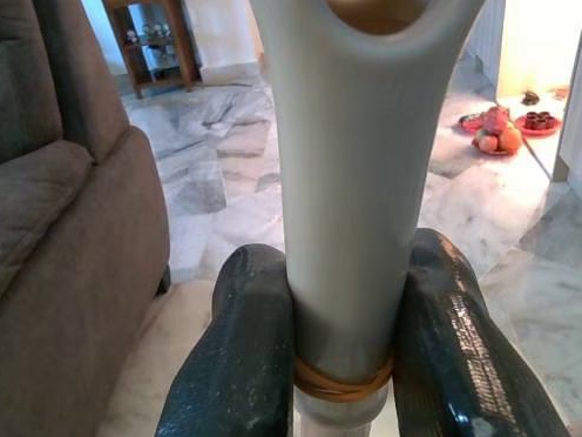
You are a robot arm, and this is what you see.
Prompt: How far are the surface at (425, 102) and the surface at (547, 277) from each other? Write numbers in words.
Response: one hundred twenty-five centimetres

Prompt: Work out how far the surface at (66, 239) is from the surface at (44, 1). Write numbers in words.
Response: forty-four centimetres

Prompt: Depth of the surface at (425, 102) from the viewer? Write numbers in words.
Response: six centimetres

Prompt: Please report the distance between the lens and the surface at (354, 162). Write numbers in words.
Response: six centimetres

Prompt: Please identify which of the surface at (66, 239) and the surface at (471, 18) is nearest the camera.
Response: the surface at (471, 18)

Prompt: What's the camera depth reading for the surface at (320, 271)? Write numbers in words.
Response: seven centimetres

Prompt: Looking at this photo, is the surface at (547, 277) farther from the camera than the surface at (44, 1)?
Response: yes

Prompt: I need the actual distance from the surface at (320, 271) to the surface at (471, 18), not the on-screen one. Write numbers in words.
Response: four centimetres

